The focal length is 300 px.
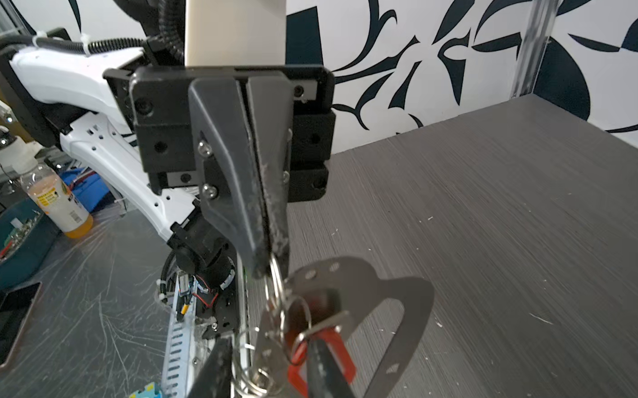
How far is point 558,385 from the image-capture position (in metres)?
0.39

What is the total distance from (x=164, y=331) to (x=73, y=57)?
38.7 centimetres

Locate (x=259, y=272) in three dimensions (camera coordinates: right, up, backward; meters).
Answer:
(-0.018, -0.021, -0.090)

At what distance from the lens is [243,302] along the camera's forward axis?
1.576 ft

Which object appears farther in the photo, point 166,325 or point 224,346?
point 166,325

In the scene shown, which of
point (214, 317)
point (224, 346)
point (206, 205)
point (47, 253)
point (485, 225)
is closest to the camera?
point (224, 346)

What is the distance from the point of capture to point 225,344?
0.09 m

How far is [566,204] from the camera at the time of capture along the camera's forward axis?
1.808ft

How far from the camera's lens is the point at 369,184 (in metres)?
0.64

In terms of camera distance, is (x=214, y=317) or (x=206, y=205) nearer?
(x=206, y=205)

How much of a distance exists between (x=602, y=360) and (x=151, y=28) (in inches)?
21.50

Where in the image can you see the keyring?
(297,342)

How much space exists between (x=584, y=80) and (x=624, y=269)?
409mm

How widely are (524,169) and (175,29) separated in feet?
2.10

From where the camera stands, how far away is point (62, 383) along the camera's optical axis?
41.8 cm

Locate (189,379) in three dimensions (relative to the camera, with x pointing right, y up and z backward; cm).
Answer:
(-18.2, -23.5, -41.1)

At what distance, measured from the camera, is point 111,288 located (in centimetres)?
52.9

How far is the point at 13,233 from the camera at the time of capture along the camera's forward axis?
0.63 m
